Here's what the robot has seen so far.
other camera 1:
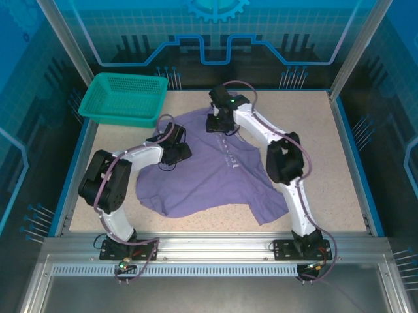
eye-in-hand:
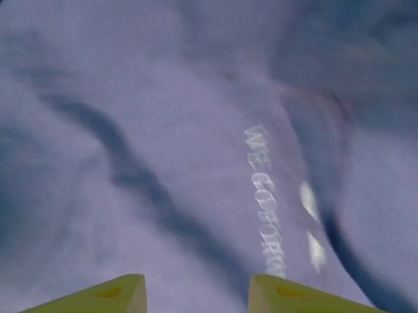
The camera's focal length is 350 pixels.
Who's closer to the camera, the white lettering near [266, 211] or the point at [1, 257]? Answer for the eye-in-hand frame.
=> white lettering near [266, 211]
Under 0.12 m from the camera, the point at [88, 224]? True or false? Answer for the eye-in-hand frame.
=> false
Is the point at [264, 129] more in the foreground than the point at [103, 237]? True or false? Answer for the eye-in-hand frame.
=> true
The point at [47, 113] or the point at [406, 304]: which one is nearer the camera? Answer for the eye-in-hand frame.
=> point at [406, 304]
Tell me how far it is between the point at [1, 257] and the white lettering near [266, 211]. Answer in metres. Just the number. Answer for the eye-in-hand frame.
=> 0.177
